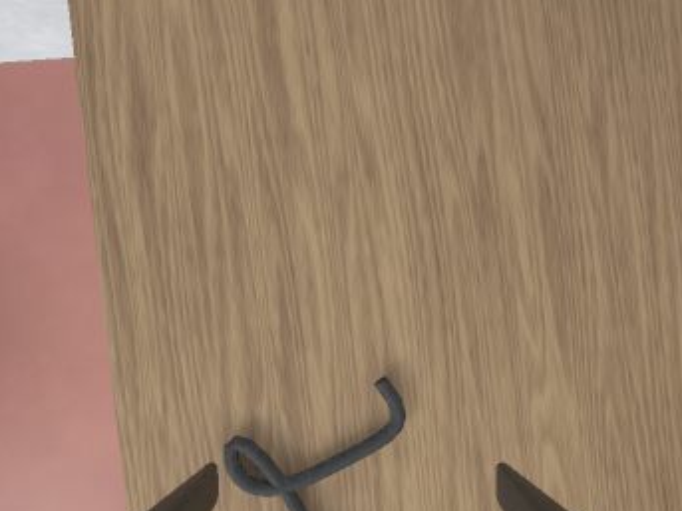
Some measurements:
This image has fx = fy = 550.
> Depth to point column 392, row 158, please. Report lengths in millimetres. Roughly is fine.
242 mm
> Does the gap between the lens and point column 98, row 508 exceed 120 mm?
Yep
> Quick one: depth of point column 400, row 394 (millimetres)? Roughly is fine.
239 mm
